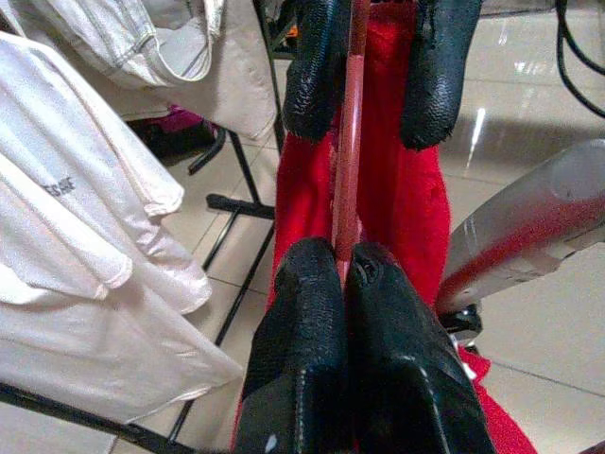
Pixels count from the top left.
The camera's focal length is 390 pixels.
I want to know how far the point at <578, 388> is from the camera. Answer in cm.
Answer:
79.7
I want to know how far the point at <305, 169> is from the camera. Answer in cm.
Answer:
16.0
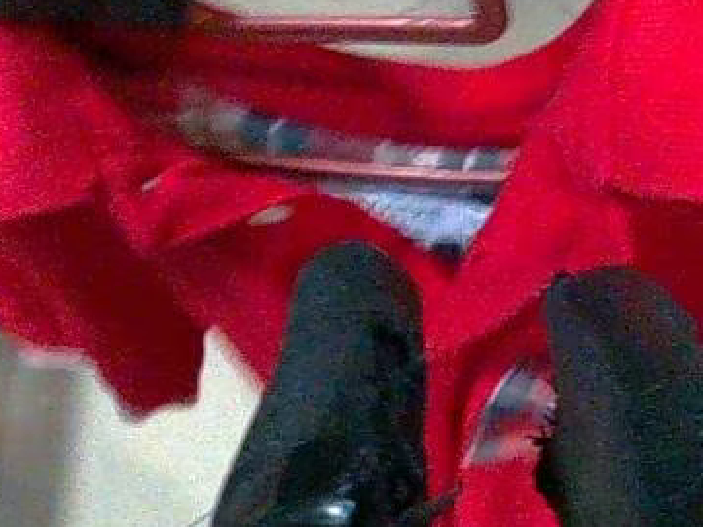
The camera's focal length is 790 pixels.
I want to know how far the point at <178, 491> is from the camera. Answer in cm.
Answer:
92.0
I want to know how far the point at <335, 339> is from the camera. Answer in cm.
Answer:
7.6
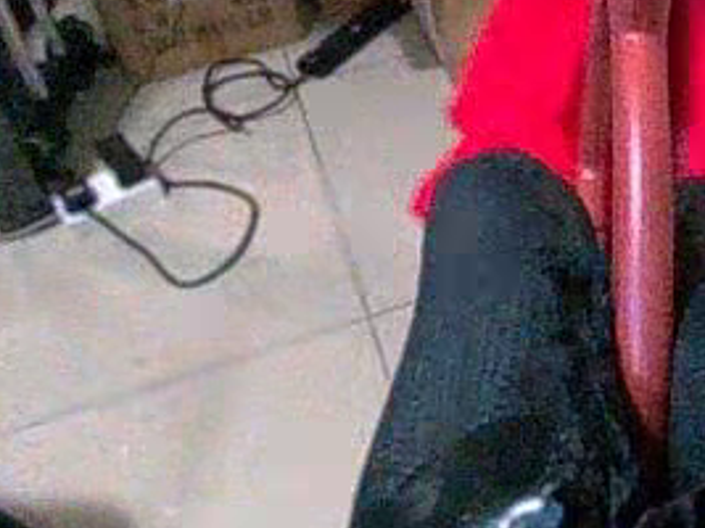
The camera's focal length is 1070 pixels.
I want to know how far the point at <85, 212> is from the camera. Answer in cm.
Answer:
145.8
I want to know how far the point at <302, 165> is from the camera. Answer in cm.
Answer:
139.6
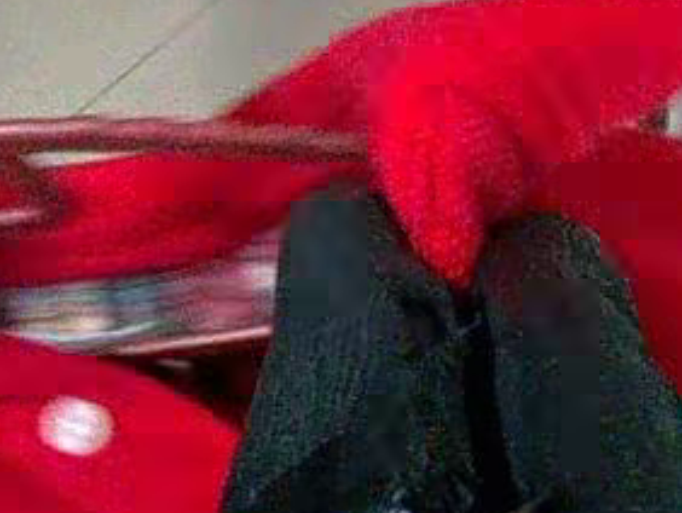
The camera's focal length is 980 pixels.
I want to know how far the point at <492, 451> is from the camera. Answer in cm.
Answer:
6.6
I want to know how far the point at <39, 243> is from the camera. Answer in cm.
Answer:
19.1
